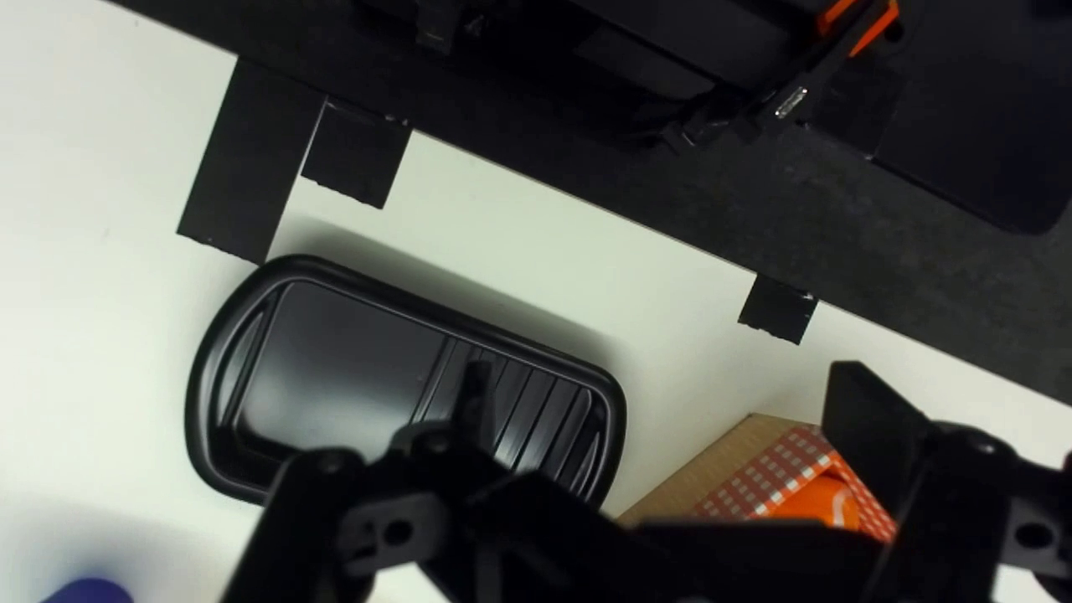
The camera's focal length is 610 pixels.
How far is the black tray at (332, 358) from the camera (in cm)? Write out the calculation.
Physical size ≈ 24.4 cm
Edges: (190, 378), (615, 381)
Size in the image = √((615 - 190)² + (381 - 378)²) = 425 px
Distance from the camera = focal length · physical size / size in the image = 610 · 24.4 / 425 = 35.0 cm
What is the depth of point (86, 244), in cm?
34.6
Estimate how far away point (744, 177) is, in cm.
117.2
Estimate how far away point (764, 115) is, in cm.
30.4
